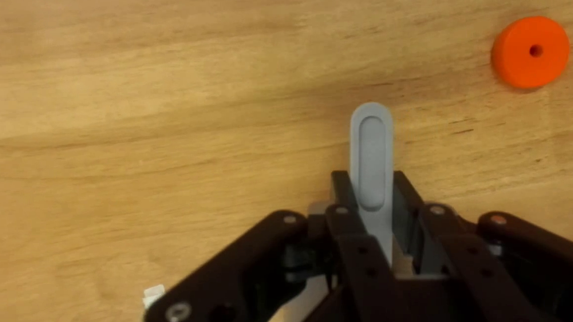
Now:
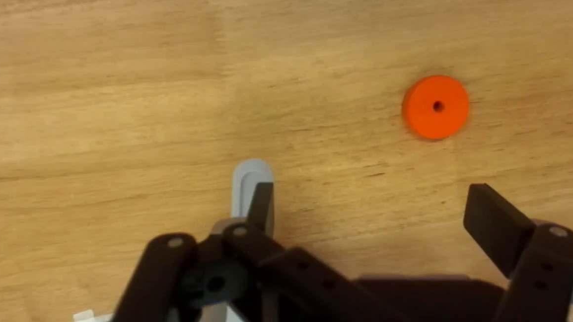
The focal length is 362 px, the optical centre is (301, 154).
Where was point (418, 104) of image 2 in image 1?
[513, 48]
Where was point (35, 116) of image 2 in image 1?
[101, 78]
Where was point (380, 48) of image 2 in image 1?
out of view
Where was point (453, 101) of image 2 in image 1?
[553, 45]
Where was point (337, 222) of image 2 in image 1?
[419, 185]
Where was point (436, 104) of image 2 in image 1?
[533, 48]
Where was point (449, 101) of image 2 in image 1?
[548, 45]
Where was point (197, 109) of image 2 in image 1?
[270, 65]
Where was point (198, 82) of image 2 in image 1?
[271, 35]
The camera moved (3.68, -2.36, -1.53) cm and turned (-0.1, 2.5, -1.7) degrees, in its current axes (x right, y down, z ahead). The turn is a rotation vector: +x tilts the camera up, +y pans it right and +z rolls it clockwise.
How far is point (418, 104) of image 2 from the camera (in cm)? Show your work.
Match in image 1: (513, 48)
Lens distortion: small
With the camera's turn undone = (513, 48) rotated by (0.1, -2.5, 1.7) degrees = (495, 56)
Parallax in x = 495 - 418 = 77 px
Pixels from centre = 495 - 301 = 194 px
Depth = (focal length · move right - pixels from centre · move ahead) / parallax = (362 · 3.68 - 194 · (-1.53)) / 77 = (1332.16 - (-296.82)) / 77 = 1628.98 / 77 = 21.2 cm
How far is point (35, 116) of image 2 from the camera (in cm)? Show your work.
Match in image 1: (101, 78)
Lens distortion: small
With the camera's turn undone = (101, 78) rotated by (0.1, -2.5, 1.7) degrees = (82, 69)
Parallax in x = 82 - 35 = 47 px
Pixels from centre = 82 - 301 = -219 px
Depth = (focal length · move right - pixels from centre · move ahead) / parallax = (362 · 3.68 - (-219) · (-1.53)) / 47 = (1332.16 - 335.07) / 47 = 997.09 / 47 = 21.2 cm
